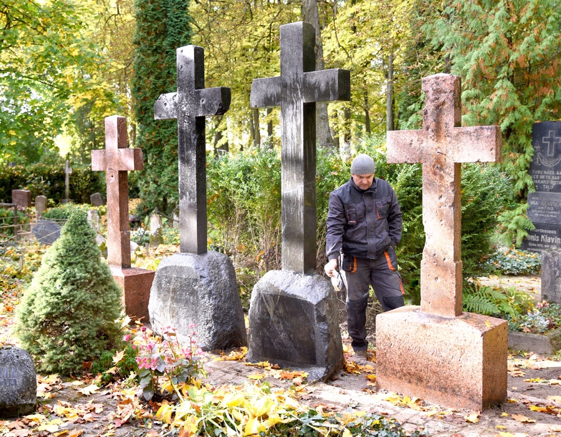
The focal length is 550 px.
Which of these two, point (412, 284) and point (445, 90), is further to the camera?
point (412, 284)

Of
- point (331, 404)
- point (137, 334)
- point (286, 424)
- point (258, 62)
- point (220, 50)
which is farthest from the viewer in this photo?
point (258, 62)

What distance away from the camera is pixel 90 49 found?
12.3 meters

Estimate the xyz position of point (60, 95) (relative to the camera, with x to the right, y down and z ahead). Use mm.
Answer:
(-5107, -2847, 12727)

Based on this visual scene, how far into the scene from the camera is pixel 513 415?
384 cm

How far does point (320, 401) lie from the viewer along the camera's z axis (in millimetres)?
4133

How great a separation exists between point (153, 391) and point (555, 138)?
10621 mm

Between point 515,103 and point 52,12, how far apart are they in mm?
10045

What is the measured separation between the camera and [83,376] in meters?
4.47

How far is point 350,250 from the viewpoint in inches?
209

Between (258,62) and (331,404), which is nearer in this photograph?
(331,404)

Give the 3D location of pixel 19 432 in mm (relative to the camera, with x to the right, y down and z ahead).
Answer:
(-1618, 1328, 3396)

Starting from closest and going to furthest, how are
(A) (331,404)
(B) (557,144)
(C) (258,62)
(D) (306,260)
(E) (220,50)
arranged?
(A) (331,404) → (D) (306,260) → (B) (557,144) → (E) (220,50) → (C) (258,62)

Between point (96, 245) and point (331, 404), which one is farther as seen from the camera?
point (96, 245)

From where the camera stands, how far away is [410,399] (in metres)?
4.17

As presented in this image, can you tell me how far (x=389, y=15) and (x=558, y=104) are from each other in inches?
193

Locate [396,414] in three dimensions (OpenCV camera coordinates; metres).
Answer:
(0.81, 1.36, 3.82)

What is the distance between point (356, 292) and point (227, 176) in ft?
10.0

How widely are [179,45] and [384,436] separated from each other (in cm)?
1391

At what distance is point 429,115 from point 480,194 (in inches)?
131

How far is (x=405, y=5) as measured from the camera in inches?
555

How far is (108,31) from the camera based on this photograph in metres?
17.5

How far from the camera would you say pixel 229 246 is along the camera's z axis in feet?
26.2
